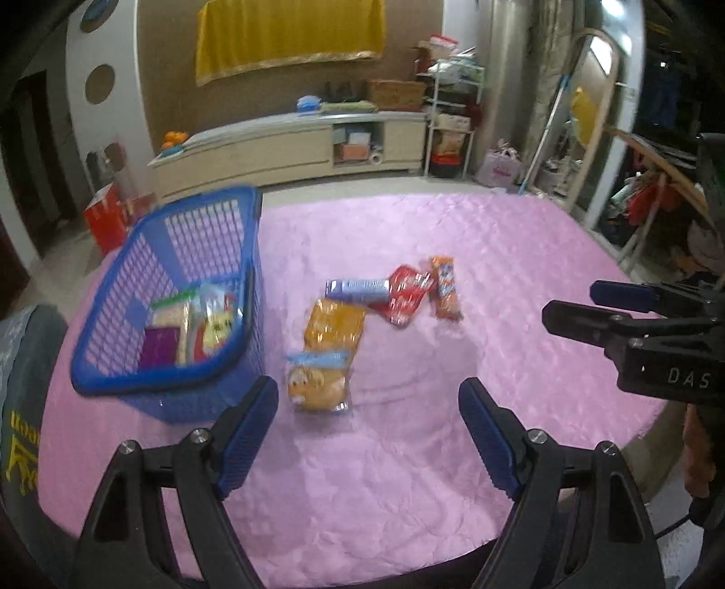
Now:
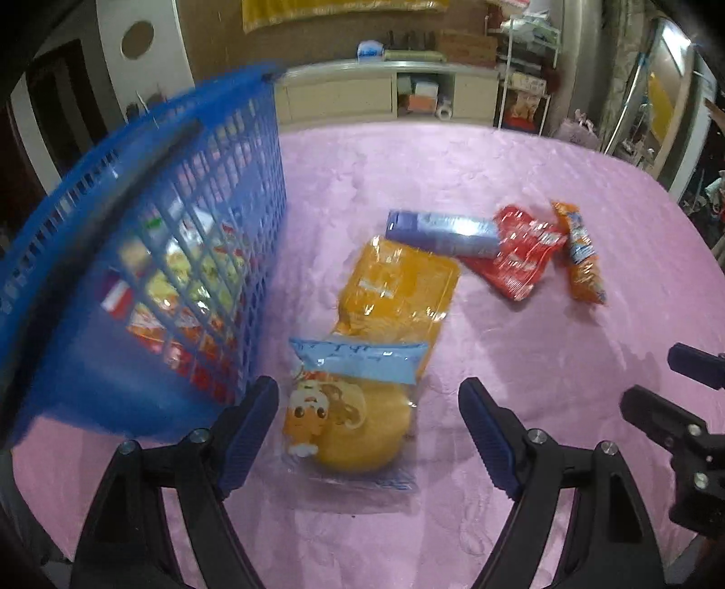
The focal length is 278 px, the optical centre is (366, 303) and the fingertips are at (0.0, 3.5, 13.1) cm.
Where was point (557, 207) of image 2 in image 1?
[433, 262]
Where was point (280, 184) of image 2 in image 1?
[259, 267]
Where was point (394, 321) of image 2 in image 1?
[333, 342]
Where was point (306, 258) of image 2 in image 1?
[281, 313]
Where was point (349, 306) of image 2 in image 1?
[309, 337]
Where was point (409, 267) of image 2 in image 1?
[338, 314]
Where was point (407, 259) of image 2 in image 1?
[337, 309]
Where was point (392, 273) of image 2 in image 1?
[330, 318]
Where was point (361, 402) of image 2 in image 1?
[321, 378]
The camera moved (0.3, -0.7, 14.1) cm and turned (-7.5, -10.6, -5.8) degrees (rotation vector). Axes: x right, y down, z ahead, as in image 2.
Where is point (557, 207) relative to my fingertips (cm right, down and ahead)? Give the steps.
Match in image 1: (433, 262)
Lens distortion: too large to triangulate
Depth ≈ 17.8 cm
Right of the camera ≈ 15.6 cm
Down from the camera ≈ -7.8 cm
From the fingertips = (right, down, depth) − fingertips = (15.6, -7.8, 17.8) − (0.0, 3.5, 13.1) = (15.6, -11.3, 4.7) cm
Is that point where the fingertips would close? no
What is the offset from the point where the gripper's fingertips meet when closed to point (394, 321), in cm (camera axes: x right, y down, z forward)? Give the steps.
Match in image 1: (333, 342)
Lens distortion: too large to triangulate
Depth ≈ 13.9 cm
Right of the camera = (x − centre x) × depth ÷ focal length = (394 − 366) × 13.9 ÷ 278 = 1.4 cm
Down from the camera = (y − centre y) × depth ÷ focal length = (321 − 303) × 13.9 ÷ 278 = 0.9 cm
From the fingertips = (right, down, depth) − fingertips = (1.4, 0.9, 13.9) − (0.0, 3.5, 13.1) = (1.4, -2.6, 0.8) cm
Is that point where the fingertips would close? no
